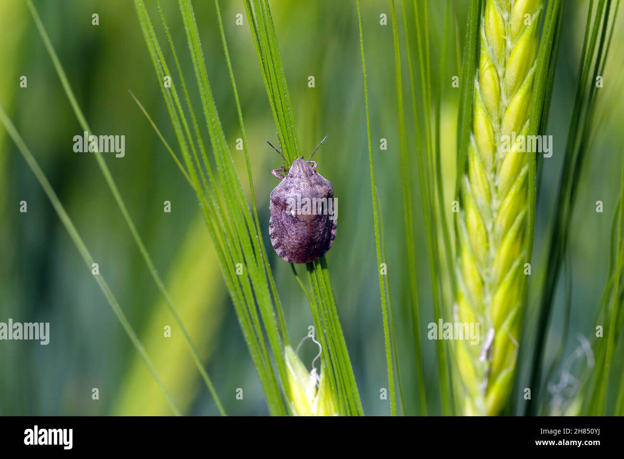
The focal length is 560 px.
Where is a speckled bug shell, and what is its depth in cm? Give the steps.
Pixel: (296, 224)
Endpoints: (300, 262), (301, 159)
Size in the image = sqrt((301 - 300)^2 + (262 - 159)^2) = 103 px
Physical size ≈ 1.1 cm
Depth = focal length * physical size / size in the image = 560 * 1.1 / 103 = 6.0 cm
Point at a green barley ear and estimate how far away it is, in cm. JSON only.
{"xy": [308, 388], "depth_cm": 5.0}
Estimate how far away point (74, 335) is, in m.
0.067
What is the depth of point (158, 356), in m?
0.057
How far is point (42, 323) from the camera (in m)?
0.066
